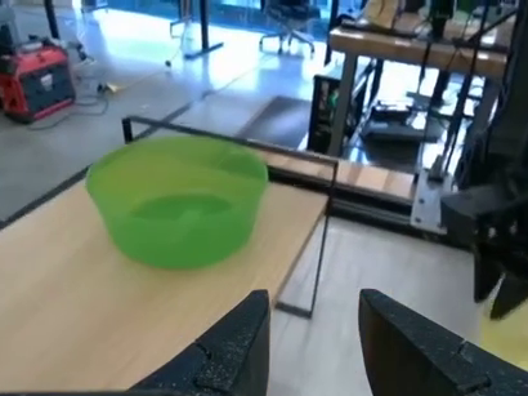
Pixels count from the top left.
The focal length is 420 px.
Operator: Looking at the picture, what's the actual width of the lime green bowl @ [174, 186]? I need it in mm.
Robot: Approximately 97 millimetres.
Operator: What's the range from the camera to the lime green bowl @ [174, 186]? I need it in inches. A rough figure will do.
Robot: 13 inches from the camera.
